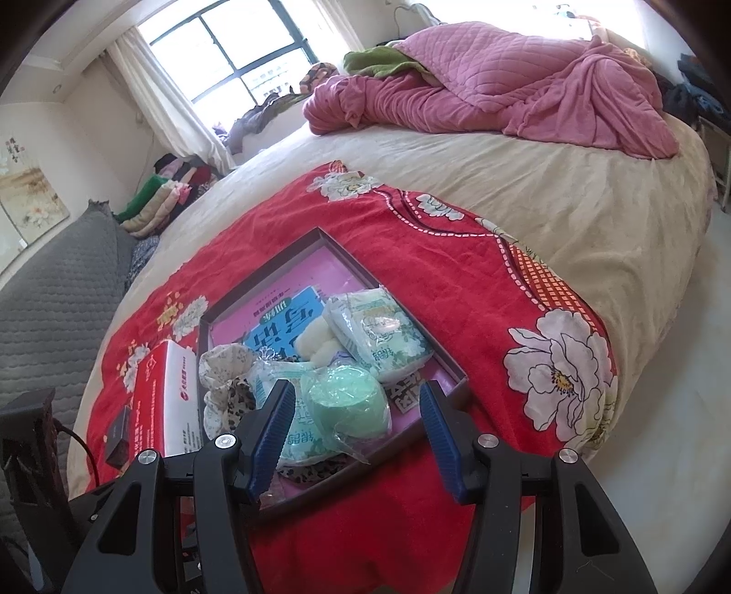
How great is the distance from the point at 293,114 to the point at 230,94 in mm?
1031

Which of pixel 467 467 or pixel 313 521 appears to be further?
pixel 313 521

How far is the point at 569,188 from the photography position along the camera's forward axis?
0.267 meters

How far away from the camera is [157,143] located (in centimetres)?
178.9

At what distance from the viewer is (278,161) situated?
1.040 meters

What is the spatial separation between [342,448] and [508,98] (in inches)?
25.82

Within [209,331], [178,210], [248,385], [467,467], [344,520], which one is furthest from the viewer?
[178,210]

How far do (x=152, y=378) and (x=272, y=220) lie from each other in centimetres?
38.1

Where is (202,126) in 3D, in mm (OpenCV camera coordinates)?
(-1411, -1667, 1827)

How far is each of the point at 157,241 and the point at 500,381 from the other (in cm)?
185.4

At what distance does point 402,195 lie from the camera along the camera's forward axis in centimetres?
40.0

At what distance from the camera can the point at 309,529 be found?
0.535 feet

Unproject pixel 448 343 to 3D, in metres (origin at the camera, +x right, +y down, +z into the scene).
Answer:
(0.066, 0.023, 0.203)

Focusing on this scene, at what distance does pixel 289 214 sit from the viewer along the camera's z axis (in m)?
0.494

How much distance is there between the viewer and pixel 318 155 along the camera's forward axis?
0.804 metres

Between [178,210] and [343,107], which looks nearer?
[343,107]

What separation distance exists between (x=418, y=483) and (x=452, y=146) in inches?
21.58

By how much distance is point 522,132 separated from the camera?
380 millimetres

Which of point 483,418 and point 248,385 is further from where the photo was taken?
point 248,385

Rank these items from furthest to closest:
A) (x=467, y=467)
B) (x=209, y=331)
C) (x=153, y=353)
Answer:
(x=209, y=331)
(x=153, y=353)
(x=467, y=467)

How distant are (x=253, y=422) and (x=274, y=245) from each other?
0.430m

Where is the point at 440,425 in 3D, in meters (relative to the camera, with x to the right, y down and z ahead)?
(0.028, 0.039, 0.090)

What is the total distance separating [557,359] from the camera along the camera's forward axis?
6.70 inches
